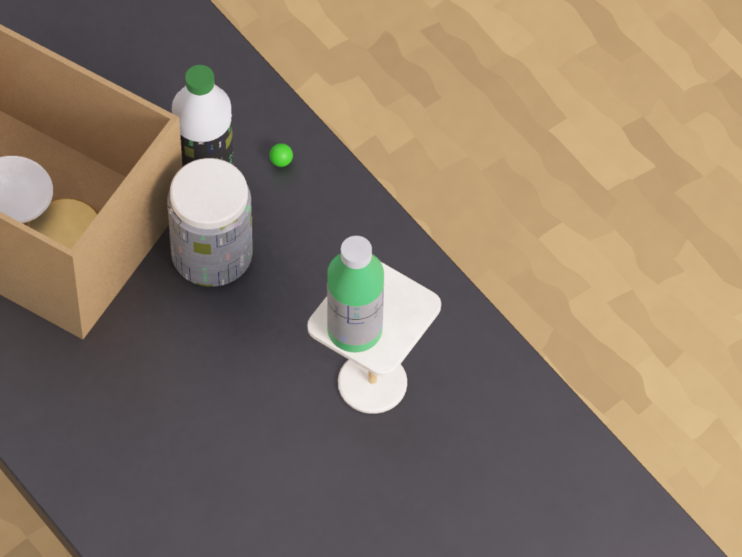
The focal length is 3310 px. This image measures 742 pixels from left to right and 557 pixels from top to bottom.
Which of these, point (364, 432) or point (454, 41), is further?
point (454, 41)

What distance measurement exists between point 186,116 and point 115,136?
0.107 meters

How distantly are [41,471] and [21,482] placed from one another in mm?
24

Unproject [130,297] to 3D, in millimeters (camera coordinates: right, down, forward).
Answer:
(-258, 21, 3549)

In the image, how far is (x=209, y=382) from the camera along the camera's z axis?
11.475ft

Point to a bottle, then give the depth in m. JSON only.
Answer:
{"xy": [355, 296], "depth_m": 3.255}

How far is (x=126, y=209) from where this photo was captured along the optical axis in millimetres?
3453

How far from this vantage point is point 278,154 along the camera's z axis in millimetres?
3617

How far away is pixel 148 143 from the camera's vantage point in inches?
139.13

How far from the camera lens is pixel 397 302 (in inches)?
133.04

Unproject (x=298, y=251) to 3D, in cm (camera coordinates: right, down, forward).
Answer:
(-7.9, -2.9, 358.2)

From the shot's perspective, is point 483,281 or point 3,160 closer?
point 3,160

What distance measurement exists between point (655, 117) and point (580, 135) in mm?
107

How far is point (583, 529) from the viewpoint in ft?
11.205

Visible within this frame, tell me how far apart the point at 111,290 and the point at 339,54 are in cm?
110.7

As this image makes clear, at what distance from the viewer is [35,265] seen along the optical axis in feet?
11.288

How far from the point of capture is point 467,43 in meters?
4.575
